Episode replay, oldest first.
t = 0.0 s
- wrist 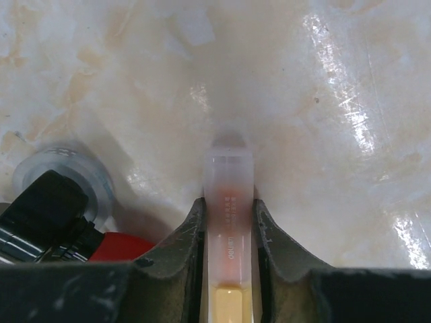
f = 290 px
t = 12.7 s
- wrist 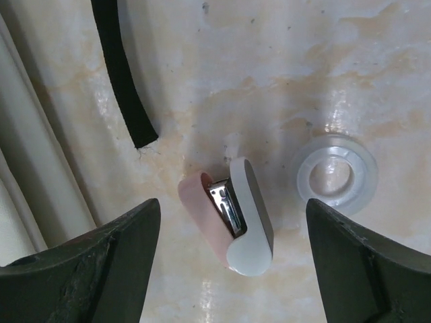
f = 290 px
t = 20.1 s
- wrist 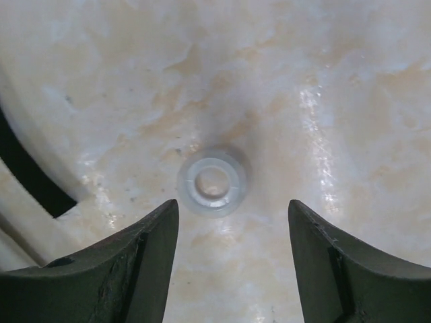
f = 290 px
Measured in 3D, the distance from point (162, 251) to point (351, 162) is 15.0 cm.
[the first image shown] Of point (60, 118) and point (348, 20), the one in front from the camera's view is point (348, 20).
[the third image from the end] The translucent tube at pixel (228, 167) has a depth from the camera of 13.7 cm.
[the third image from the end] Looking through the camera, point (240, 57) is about 12.4 cm away.
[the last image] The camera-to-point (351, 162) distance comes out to 20.0 cm.
